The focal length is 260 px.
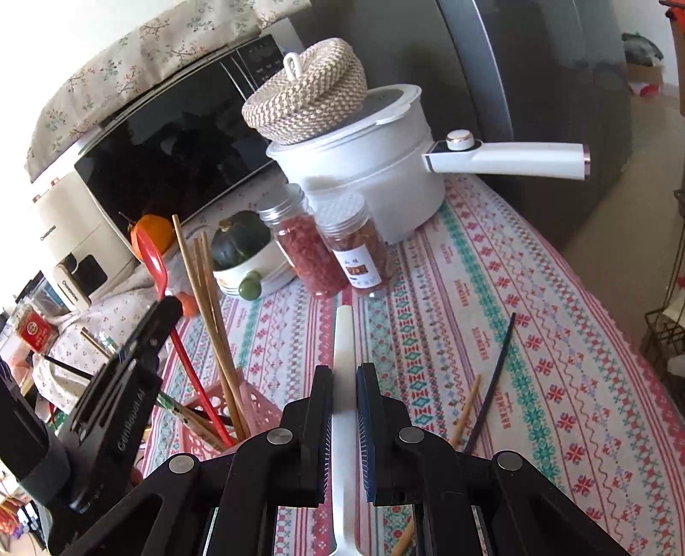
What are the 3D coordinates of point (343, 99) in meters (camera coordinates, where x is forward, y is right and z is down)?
(0.326, 0.000, -0.224)

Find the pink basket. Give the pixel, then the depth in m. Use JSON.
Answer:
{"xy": [253, 410], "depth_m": 0.226}

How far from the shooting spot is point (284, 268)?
0.449m

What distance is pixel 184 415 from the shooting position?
0.218m

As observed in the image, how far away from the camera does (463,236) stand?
1.316 ft

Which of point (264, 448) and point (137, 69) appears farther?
point (137, 69)

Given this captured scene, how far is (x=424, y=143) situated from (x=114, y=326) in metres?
0.693

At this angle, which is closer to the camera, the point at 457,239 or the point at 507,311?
the point at 507,311

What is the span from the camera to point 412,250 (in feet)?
1.391

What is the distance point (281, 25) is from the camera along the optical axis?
2.154 ft

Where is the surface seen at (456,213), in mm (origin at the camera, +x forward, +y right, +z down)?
(441, 169, -111)

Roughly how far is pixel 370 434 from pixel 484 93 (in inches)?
20.89

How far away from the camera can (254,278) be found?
0.407m

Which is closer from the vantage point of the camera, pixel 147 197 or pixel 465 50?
pixel 465 50

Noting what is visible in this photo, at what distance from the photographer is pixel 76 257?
0.498 metres

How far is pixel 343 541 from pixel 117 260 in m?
0.725

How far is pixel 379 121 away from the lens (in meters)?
0.316

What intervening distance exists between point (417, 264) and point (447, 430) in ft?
0.734

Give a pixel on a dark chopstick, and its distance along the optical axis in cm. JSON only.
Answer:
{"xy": [497, 372], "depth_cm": 25.5}

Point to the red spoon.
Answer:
[150,256]

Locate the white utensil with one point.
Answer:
(343, 342)
